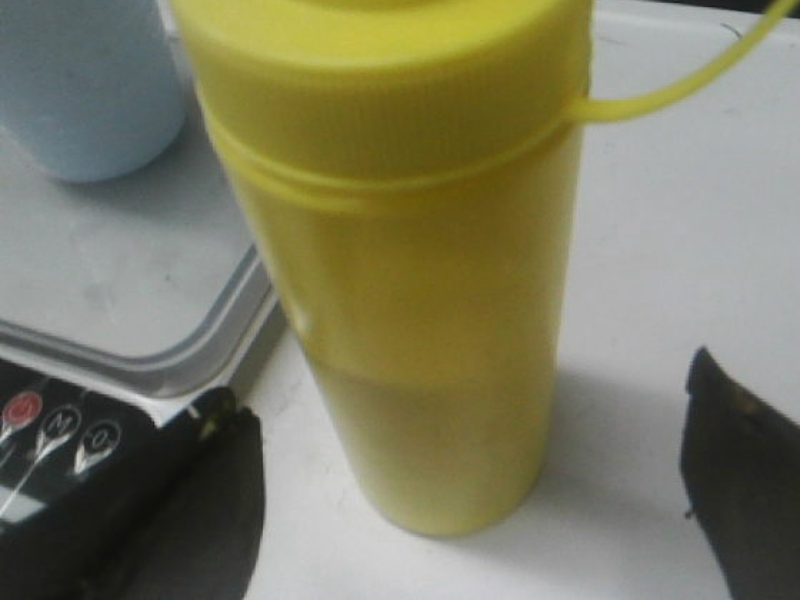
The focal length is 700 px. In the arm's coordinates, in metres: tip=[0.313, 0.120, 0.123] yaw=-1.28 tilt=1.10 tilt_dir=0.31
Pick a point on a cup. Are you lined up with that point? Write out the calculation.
Cup: at (90, 86)
Spot straight below the gripper: below the picture
Offset right in the picture ≈ -0.112 m
Offset up in the picture ≈ 0.124 m
Picture right, in the arm's axes = (cos(yaw), sin(yaw)) = (cos(-1.28), sin(-1.28)) = (0.287, -0.958)
Picture up, in the arm's axes = (-sin(yaw), cos(yaw)) = (0.958, 0.287)
Move = offset right × picture right + offset up × picture up = -0.112 × (0.287, -0.958) + 0.124 × (0.958, 0.287) = (0.087, 0.143) m
Target = tip + move = (0.313, 0.120) + (0.087, 0.143) = (0.400, 0.263) m
Length of the move = √(0.087² + 0.143²) = 0.167 m
Lined up (within 0.02 m)? 0.167 ≥ 0.02, so no
